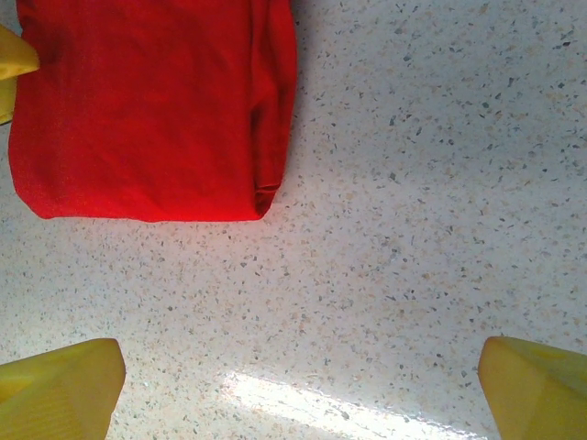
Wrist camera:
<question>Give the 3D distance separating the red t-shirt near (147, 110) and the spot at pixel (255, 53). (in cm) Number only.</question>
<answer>7.8</answer>
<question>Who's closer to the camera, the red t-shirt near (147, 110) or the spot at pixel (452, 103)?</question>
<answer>spot at pixel (452, 103)</answer>
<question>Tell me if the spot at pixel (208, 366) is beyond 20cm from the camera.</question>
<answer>yes</answer>
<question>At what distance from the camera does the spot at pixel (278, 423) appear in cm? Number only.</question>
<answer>22.4</answer>
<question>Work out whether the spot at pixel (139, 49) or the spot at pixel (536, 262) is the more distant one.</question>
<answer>spot at pixel (139, 49)</answer>
